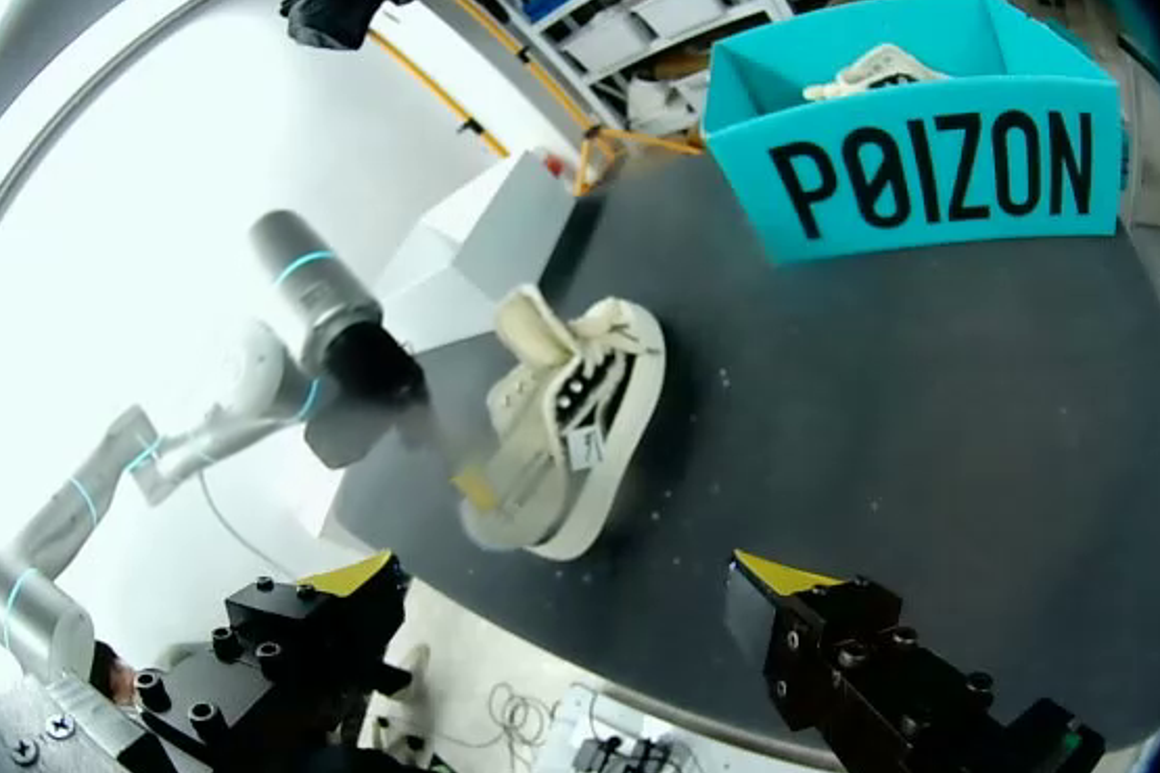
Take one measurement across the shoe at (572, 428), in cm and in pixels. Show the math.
Actual size ~ 13.4 cm
Opposite edges: (487, 407), (635, 444)
Size in the image = sqrt((635 - 487)**2 + (444 - 407)**2) = 153 px
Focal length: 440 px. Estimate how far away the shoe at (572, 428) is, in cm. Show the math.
Distance from the camera = focal length * actual size / size in the image = 440 * 13.4 / 153 = 38.5 cm
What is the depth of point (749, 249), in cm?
41.9
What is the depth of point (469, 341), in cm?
72.3
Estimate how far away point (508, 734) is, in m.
1.085
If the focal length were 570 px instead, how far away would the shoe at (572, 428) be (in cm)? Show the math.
Distance from the camera = focal length * actual size / size in the image = 570 * 13.4 / 153 = 49.9 cm
